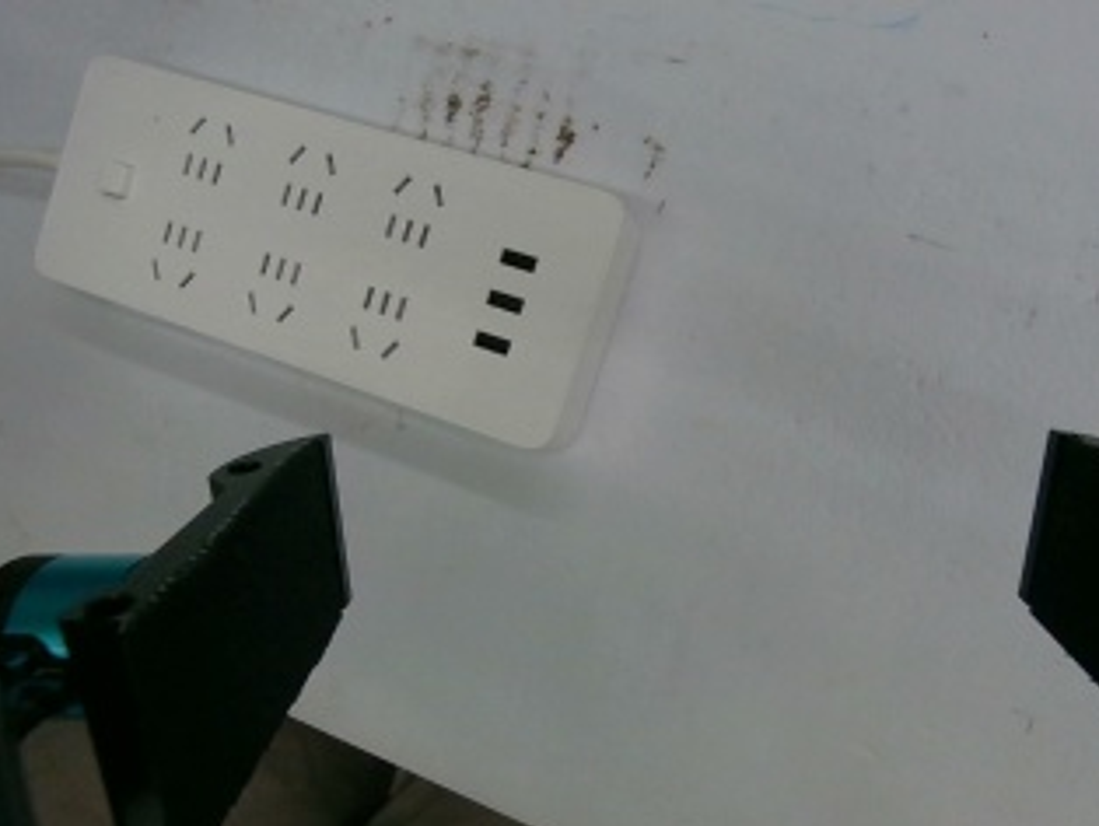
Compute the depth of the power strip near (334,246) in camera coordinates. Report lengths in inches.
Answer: About 10.2 in from the camera.
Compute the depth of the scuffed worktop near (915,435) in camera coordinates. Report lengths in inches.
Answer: About 9.7 in from the camera.
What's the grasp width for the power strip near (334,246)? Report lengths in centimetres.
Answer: Maybe 8.6 cm.
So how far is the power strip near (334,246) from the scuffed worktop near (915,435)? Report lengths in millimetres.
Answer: Around 203 mm.
